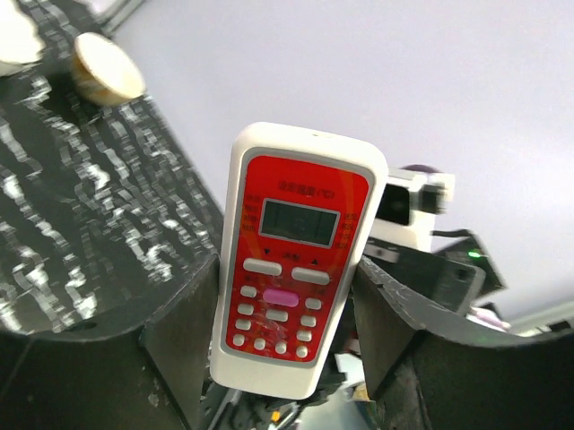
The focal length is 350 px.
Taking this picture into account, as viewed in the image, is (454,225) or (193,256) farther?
(454,225)

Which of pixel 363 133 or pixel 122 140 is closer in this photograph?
pixel 122 140

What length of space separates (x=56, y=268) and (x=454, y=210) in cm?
69.5

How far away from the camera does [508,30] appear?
61.3cm

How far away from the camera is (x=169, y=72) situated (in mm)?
773

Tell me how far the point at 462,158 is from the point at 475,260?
452 mm

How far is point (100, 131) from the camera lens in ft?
1.83

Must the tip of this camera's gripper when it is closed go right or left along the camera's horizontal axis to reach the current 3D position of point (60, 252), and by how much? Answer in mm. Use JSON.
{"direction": "left", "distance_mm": 265}

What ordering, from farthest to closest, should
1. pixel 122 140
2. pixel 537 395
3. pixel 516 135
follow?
pixel 516 135 > pixel 122 140 > pixel 537 395

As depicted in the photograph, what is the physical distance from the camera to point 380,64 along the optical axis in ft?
2.22

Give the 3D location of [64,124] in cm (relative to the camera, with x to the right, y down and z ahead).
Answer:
(-32.5, -13.5, 50.1)

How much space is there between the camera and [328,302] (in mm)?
93

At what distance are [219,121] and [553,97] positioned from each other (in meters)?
0.65

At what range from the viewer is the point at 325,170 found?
0.12m

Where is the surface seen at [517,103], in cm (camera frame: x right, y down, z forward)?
(42.6, -21.4, 64.2)

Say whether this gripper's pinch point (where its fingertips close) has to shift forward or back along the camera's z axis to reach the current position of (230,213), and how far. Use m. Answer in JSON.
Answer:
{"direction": "back", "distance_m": 0.022}

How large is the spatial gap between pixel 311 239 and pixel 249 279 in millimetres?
29

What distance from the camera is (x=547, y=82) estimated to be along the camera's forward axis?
62.2 centimetres

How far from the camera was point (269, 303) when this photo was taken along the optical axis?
13.8 centimetres

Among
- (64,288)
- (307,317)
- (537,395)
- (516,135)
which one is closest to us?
(537,395)

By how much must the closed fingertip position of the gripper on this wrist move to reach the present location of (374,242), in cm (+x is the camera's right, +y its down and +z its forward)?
(7.3, 0.1, 14.1)

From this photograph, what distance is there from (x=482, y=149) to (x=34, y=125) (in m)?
0.75

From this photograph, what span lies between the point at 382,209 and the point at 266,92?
52.9cm

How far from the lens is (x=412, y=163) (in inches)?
28.25

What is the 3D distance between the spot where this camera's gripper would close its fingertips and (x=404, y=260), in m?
0.15

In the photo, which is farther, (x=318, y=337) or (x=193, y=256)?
(x=193, y=256)

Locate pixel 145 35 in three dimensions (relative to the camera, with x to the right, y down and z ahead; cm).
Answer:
(-31.5, -40.4, 76.3)
